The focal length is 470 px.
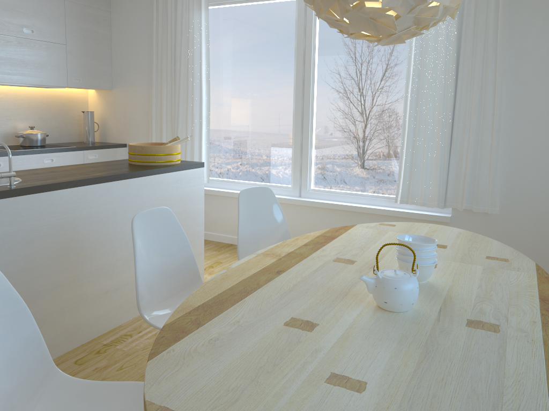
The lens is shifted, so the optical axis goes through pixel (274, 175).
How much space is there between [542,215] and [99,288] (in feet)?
10.3

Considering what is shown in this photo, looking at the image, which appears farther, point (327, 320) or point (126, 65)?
point (126, 65)

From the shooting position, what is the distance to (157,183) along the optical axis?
125 inches

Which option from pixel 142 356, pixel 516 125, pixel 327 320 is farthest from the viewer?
pixel 516 125

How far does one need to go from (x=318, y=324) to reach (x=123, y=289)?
1.92 m

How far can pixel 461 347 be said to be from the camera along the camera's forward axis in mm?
1272

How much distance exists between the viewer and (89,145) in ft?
16.2

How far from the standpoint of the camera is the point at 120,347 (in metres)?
2.69

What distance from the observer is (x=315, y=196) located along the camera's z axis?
4417 millimetres

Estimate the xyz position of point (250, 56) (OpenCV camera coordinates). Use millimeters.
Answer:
(-237, -1159, 4609)

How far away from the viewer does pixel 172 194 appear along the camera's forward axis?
131 inches

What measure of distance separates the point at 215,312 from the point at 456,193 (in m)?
2.77

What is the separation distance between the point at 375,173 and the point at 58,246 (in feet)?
8.68

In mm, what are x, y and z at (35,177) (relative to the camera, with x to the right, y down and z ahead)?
(-1322, 13, 2627)

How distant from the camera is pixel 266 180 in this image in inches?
184

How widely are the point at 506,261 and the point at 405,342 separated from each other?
3.21 ft

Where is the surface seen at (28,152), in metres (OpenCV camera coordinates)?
(-2.22, -0.21, 4.27)

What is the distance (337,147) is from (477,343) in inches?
122

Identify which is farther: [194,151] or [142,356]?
[194,151]

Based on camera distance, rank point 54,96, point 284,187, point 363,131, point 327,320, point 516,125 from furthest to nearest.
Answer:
point 54,96
point 284,187
point 363,131
point 516,125
point 327,320

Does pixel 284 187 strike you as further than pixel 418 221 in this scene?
Yes

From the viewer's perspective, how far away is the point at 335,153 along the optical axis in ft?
14.2

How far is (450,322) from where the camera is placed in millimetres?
1423
